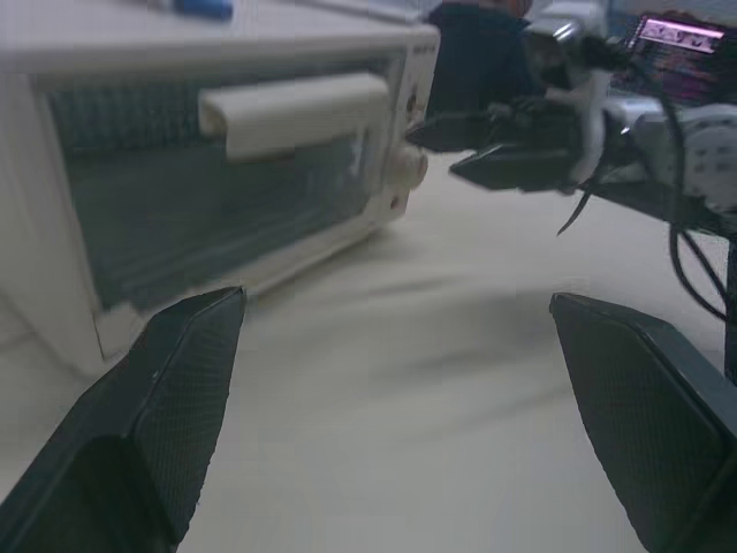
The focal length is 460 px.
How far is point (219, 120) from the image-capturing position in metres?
0.21

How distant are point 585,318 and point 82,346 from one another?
0.781ft

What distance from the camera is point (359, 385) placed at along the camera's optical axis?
289 mm

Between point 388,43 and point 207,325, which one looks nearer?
point 207,325

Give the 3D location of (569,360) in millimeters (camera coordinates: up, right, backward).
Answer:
(-17, 42, -94)

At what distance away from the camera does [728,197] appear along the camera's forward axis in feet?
0.98

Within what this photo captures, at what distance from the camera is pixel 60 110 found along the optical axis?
0.588 feet

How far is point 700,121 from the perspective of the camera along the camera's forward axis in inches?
11.69

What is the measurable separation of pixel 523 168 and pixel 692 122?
123mm

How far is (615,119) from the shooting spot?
0.31 metres

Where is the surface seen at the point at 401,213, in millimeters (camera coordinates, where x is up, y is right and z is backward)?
(62, 31, -434)

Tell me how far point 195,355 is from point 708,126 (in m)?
0.35

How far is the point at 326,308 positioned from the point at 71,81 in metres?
0.22

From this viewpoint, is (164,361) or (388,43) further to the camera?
(388,43)

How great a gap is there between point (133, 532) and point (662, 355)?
0.08 metres

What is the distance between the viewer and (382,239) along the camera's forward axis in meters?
0.44

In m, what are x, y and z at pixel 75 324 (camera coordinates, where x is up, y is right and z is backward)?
(-0.023, -0.144, -0.221)

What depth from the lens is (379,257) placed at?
1.350 feet

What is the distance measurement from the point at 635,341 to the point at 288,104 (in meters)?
0.20

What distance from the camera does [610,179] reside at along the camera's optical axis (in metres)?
0.33

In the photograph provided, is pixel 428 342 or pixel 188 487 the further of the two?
pixel 428 342
